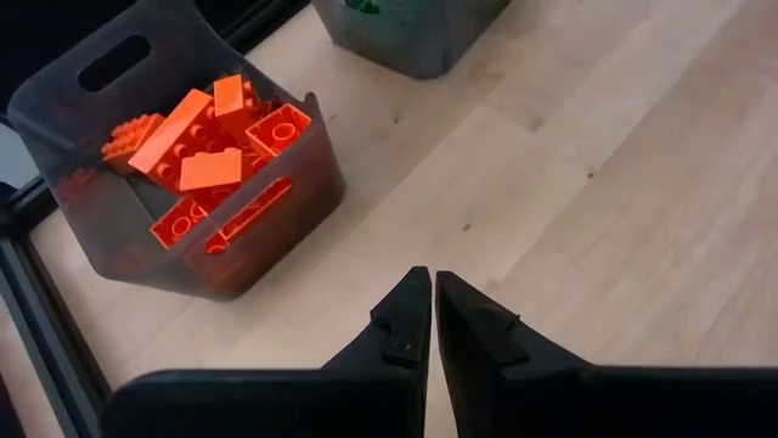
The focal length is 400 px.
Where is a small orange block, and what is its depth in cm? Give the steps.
Position in the image: (190, 133)
Opposite edges: (154, 181), (214, 114)
Span in pixels = √((214 - 154)² + (181 - 114)²) = 90 px
Actual span ≈ 5.7 cm
Distance from the camera = focal length · actual span / span in pixels = 400 · 5.7 / 90 = 25.3 cm
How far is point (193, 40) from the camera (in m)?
0.307
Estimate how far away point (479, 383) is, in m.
0.066
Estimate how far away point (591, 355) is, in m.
0.203
